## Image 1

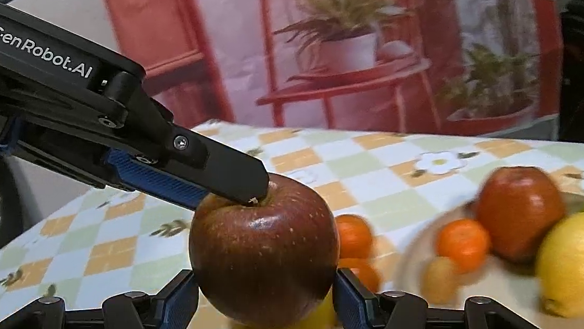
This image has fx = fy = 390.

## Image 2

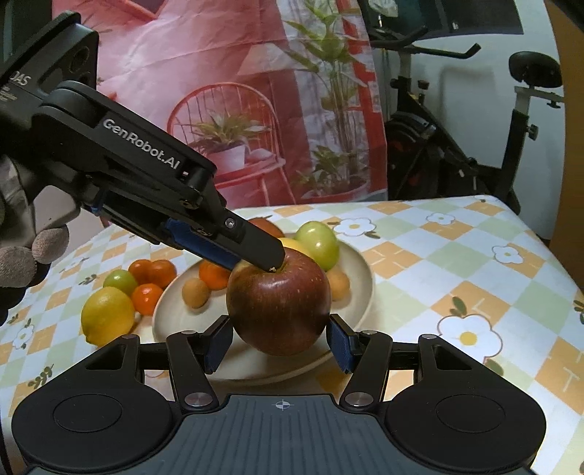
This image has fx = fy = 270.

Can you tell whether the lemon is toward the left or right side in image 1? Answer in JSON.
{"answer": "right"}
